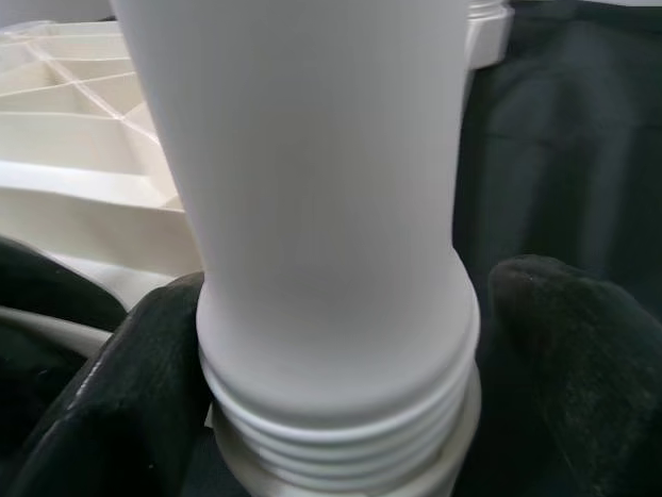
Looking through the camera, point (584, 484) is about 6.5 cm away.
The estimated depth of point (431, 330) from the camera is 6.4 cm.
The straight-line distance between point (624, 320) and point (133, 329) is 7.4 cm.
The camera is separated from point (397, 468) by 6.4 cm.
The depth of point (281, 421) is 6.2 cm.
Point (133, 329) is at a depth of 6.4 cm.
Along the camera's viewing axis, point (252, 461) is 6.8 cm out.
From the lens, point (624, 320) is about 6.5 cm away.
